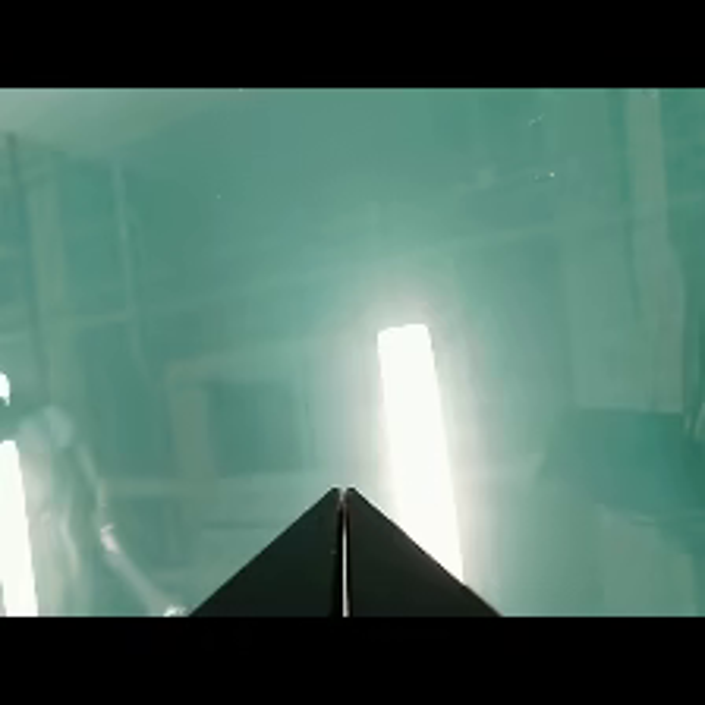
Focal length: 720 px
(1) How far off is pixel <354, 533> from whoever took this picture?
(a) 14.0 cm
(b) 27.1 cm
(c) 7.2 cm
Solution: (a) 14.0 cm
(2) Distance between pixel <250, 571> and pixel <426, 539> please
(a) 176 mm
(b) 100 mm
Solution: (a) 176 mm
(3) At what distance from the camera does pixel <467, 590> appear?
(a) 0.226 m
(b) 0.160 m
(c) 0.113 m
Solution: (c) 0.113 m
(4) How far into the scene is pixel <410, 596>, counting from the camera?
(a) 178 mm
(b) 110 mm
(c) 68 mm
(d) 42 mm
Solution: (b) 110 mm
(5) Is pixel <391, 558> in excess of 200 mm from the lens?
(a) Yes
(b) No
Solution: (b) No
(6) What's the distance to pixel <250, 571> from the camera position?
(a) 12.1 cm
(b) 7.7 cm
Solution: (a) 12.1 cm
